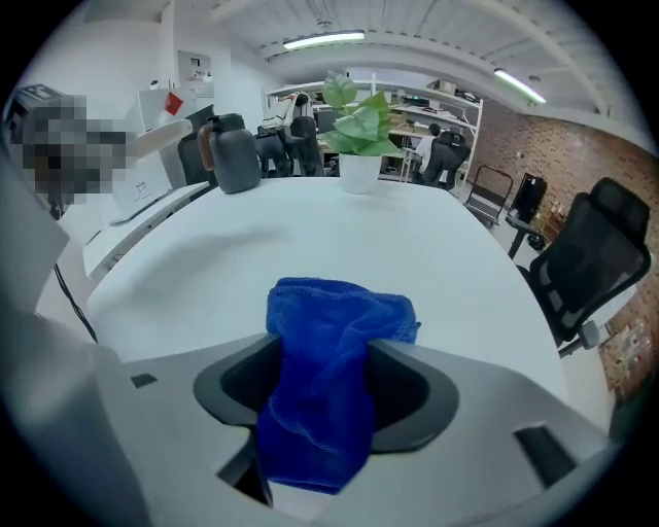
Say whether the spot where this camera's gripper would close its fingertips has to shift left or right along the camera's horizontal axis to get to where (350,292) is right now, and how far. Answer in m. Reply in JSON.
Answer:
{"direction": "right", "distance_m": 0.025}

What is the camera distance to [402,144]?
2573 millimetres

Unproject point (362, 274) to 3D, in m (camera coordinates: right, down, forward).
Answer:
(0.039, 0.014, 0.162)

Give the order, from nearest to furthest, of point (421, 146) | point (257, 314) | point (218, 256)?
point (257, 314)
point (218, 256)
point (421, 146)

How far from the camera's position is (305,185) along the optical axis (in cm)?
39.5

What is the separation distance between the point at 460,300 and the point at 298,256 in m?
0.189

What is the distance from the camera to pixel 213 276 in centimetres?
16.6

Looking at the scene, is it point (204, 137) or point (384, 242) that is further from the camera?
point (204, 137)

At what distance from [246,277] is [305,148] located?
58.70 inches

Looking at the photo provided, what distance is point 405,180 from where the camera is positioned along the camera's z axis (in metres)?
2.497

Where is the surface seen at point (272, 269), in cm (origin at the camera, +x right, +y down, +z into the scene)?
(-6.1, 0.9, 17.3)

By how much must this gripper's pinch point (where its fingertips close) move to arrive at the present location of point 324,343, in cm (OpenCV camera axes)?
(0.6, -0.1, -1.5)

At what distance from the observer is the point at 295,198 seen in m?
0.331

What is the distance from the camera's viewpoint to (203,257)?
0.633 feet

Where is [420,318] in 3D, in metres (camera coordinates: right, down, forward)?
(0.084, 0.051, 0.121)

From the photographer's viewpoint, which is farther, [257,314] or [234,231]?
[234,231]

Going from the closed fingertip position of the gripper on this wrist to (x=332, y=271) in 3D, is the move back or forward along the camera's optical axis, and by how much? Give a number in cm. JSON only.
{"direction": "forward", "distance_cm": 6.1}

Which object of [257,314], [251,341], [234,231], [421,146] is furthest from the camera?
[421,146]

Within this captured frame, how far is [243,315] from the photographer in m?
0.130

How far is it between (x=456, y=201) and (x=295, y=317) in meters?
0.471

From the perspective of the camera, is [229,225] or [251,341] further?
[229,225]

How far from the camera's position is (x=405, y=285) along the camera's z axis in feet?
0.486

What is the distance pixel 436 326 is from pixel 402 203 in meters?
0.266

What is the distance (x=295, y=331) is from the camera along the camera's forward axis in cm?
9.5

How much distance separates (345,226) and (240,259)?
15.6 cm

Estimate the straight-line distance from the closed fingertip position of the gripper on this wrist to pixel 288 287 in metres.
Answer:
0.040

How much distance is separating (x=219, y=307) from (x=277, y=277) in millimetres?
68
